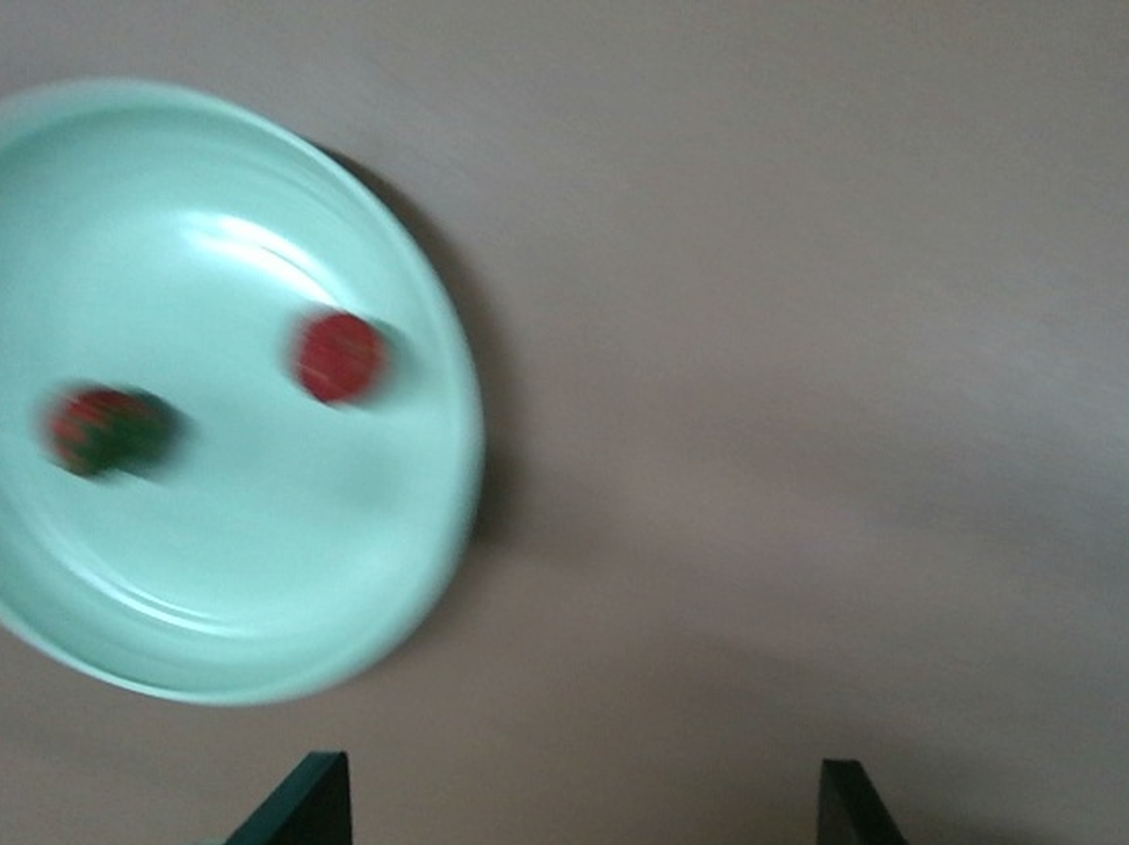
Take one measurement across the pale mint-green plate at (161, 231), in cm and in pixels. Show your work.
True size: about 19.5 cm
Edges: (227, 103), (227, 702)
Size in the image = 702 - 103 = 599 px
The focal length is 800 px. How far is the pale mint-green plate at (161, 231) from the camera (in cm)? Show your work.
Depth = focal length * true size / size in the image = 800 * 19.5 / 599 = 26.0 cm
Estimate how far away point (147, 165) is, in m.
0.25
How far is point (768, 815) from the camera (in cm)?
30.7
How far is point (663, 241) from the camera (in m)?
0.26
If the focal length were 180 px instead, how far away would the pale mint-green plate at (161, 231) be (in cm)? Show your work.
Depth = focal length * true size / size in the image = 180 * 19.5 / 599 = 5.9 cm
